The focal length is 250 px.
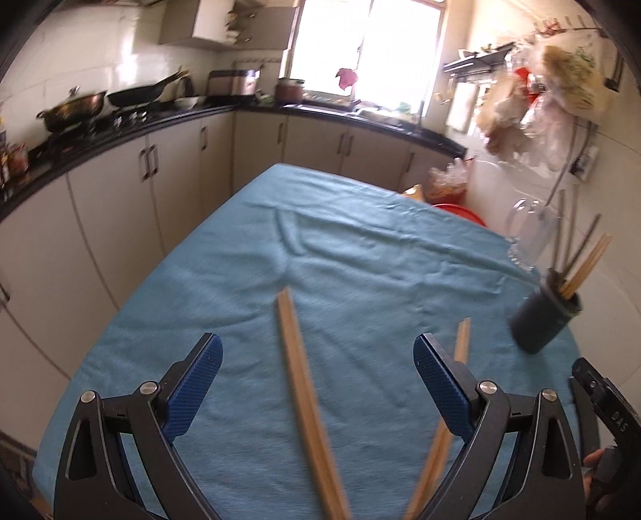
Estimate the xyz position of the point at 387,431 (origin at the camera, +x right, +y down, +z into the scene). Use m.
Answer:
(0.055, 0.132, 0.158)

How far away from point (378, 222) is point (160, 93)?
46.94 inches

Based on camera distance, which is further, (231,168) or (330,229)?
(231,168)

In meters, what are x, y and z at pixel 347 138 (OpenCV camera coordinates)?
(0.168, -0.742, 1.285)

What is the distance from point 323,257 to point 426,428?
22.7 centimetres

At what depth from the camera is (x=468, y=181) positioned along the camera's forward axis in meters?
1.09

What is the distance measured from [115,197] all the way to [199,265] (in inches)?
29.70

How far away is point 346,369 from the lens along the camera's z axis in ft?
0.65

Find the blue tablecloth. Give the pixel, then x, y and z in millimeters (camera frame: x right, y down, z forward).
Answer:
(361, 256), at (57, -13, 327)

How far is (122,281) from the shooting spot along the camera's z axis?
2.563 ft

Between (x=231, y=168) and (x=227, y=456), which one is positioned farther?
(x=231, y=168)

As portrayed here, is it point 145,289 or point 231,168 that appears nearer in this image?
point 145,289

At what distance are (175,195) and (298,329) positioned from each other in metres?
1.12

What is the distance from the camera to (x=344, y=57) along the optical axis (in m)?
1.40

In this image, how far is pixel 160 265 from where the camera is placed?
240 mm

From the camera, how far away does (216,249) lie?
282mm

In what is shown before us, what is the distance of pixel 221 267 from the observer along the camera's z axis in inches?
10.31

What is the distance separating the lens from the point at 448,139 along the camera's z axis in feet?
4.64
